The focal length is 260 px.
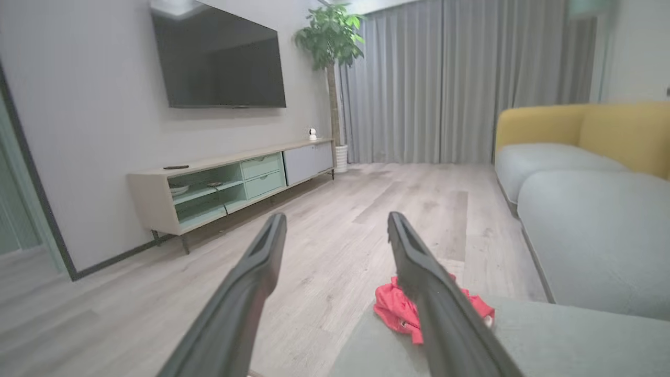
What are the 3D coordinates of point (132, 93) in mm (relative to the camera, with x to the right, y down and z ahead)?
(-1287, -675, 1575)

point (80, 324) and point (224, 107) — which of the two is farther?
point (224, 107)

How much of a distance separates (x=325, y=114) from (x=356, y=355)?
3.509m

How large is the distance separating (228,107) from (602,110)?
285.5 cm

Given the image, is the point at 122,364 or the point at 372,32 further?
the point at 372,32

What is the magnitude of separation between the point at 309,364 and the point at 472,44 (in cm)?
374.1

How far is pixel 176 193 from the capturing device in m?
1.582

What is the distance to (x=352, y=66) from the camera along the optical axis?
3781mm

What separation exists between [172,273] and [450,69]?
3.659 metres

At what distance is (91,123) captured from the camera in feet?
4.630

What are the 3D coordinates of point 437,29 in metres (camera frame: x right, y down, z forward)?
(1.293, -2.149, 3.161)

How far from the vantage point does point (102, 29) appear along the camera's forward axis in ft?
4.574

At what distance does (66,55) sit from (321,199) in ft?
6.268

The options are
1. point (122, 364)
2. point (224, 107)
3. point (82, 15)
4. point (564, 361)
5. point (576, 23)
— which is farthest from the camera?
point (576, 23)

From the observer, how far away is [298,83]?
9.883 ft

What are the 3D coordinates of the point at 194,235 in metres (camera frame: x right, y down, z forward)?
(-1.035, 0.270, 1.872)

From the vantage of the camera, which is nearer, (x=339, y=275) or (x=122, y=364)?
(x=122, y=364)

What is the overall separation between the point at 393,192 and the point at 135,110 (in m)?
2.085

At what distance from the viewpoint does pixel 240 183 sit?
190.0cm

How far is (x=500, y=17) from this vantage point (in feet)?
9.344

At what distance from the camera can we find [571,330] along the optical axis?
1.190 feet

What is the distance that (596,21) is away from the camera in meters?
2.482

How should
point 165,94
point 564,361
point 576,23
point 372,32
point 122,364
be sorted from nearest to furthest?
point 564,361, point 122,364, point 165,94, point 576,23, point 372,32
